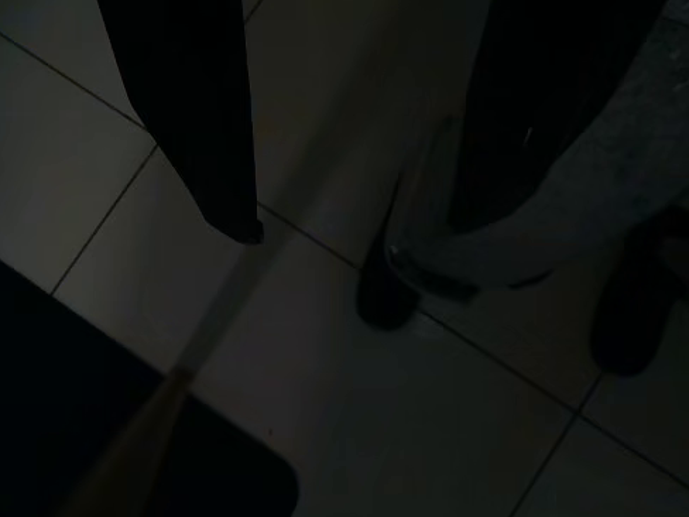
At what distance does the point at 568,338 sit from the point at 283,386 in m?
0.322

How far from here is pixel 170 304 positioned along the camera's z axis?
2.132 ft

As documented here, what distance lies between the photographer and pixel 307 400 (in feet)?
2.058

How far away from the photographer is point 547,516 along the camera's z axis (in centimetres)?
60.4

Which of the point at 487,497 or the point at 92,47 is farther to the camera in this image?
the point at 92,47

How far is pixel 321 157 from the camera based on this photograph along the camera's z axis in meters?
0.676

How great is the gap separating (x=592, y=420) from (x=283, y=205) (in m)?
0.421

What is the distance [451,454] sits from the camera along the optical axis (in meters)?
0.616

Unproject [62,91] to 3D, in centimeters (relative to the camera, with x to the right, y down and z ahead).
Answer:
(-36.0, -21.4, 71.1)

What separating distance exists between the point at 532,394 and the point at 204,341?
1.231 feet

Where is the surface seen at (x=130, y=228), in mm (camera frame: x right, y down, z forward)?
(-259, -37, 670)

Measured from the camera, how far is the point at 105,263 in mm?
664

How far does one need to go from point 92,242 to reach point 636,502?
68.6 cm

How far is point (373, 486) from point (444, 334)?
0.616 ft

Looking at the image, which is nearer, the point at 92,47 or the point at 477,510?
the point at 477,510

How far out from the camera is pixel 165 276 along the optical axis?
2.154ft

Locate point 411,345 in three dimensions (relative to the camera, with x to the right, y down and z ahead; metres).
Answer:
(0.075, 0.099, 0.635)

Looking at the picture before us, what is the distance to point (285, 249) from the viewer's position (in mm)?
657

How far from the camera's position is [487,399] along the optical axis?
0.624m

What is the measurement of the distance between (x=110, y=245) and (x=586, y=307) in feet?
1.828

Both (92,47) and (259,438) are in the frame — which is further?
(92,47)
